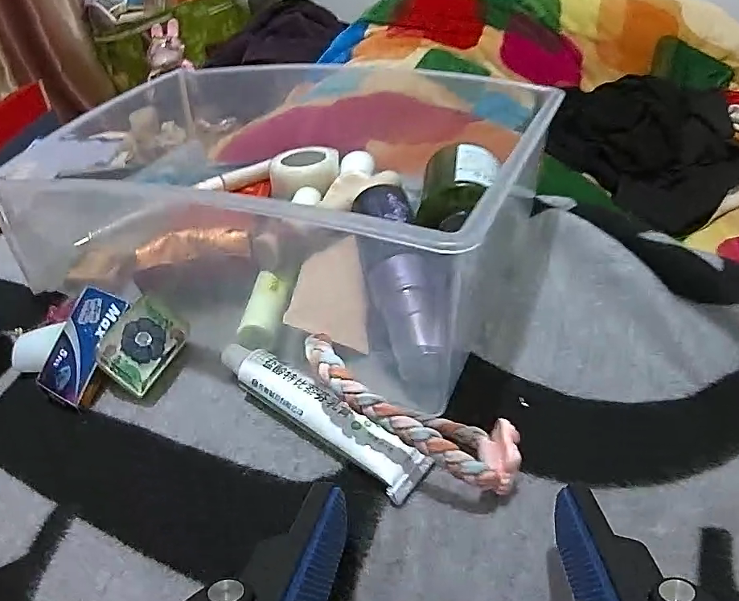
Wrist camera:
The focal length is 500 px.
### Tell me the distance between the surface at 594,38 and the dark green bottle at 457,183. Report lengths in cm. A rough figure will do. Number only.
69

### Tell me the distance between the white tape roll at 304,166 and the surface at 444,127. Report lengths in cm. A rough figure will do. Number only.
8

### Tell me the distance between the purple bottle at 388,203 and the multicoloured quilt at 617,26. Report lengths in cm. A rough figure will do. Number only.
72

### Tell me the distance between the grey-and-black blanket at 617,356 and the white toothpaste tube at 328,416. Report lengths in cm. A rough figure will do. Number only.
11

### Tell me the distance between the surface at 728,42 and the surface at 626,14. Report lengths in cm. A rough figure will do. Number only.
19

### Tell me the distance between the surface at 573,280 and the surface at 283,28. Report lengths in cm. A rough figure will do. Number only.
95

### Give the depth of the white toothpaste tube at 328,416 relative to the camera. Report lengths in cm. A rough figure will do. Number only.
15

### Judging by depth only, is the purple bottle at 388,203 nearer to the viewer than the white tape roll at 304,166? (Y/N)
Y

